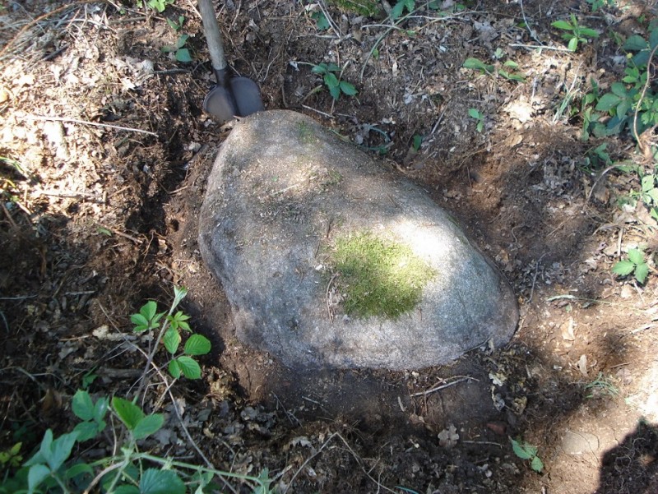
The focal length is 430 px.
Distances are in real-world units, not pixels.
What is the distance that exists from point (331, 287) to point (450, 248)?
73 centimetres

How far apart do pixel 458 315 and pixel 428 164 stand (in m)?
1.23

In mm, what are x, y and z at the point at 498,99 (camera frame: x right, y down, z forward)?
(1197, -1043, 3012)

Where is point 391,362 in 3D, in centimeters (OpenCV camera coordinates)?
(36, 66, 242)

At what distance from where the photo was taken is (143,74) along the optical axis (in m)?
3.06

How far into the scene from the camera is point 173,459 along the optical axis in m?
1.92

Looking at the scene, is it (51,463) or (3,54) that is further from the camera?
(3,54)

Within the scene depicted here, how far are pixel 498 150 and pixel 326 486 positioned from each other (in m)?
2.37

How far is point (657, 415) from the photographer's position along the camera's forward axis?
214 centimetres

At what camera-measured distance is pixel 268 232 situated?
2557 mm

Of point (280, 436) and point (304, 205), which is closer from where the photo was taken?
point (280, 436)

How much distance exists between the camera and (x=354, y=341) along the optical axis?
2396 millimetres

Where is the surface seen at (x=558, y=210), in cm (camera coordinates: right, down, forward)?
(149, -23, 275)

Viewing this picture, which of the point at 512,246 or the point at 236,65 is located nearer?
the point at 512,246

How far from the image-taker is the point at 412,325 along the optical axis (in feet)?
7.77

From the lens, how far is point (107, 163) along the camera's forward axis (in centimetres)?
279

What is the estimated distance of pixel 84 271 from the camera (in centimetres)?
247

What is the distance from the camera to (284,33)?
342 cm

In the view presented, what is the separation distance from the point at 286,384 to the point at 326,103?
2.17 metres

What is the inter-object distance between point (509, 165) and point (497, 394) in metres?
1.51

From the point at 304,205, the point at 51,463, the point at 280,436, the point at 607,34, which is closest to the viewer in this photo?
the point at 51,463

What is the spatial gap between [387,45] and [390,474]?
2926 mm

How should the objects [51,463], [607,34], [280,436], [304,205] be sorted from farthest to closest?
[607,34]
[304,205]
[280,436]
[51,463]
